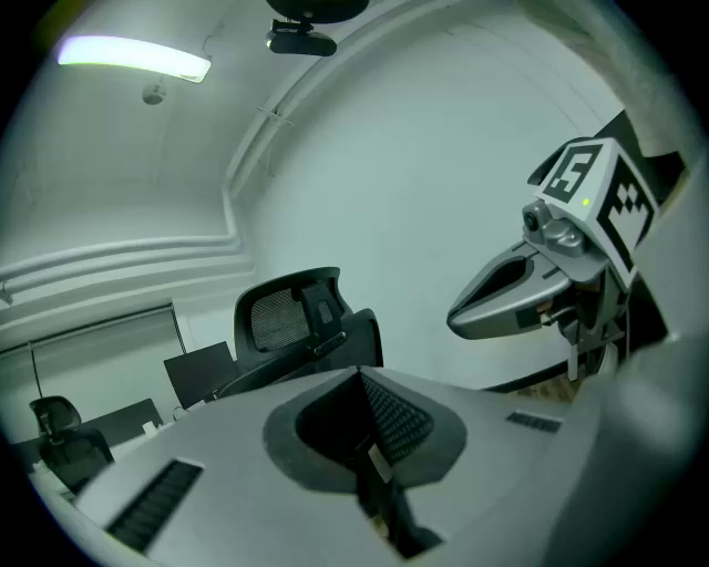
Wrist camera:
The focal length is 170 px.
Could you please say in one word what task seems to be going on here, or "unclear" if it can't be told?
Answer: Unclear
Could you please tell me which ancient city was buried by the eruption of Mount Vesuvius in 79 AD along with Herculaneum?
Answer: The Roman city of Pompeii was buried in that eruption.
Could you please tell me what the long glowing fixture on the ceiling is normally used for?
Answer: It is normally used to light up the room.
Can you tell if the chair at pixel (298, 322) is more than 20 centimeters away from the camera? Format: JSON
Answer: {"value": true}
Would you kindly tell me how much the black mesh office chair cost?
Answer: I'm sorry, but the photo can't tell me what the chair cost.
Tell me the distance between the camera and the surface at (358, 346). Answer in centimeters. Format: JSON
Answer: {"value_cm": 46.1}
